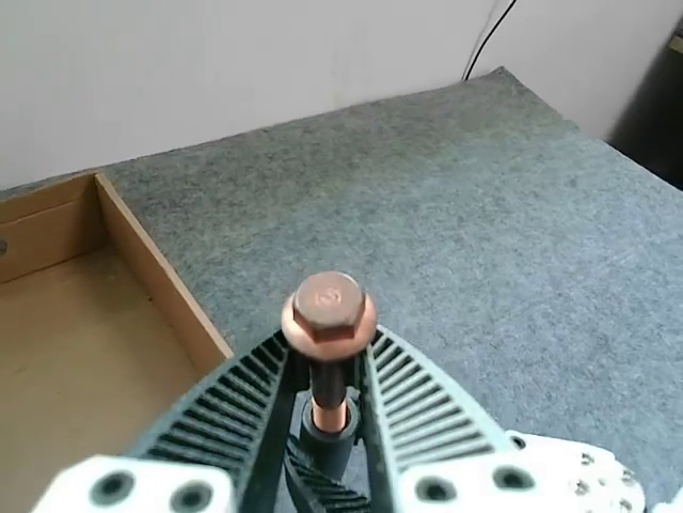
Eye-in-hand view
Operator: Distance from camera to the spot at (149, 146): does it exceed 200 millimeters?
Robot: yes
Operator: Depth reading at the copper-coloured hex bolt seen at (328, 309), in millimeters?
Robot: Looks like 110 millimeters.
Operator: I want the one farther from the camera, the spot at (362, 134) or the spot at (569, 91).
Robot: The spot at (569, 91) sits farther back.
Operator: What's the distance from my viewpoint to the spot at (665, 95), in millimeters?
Robot: Estimated at 1078 millimeters.
Operator: Distance between the spot at (569, 91) and the copper-coloured hex bolt seen at (328, 309) please
(in millimeters)
Robot: About 853 millimeters apart.
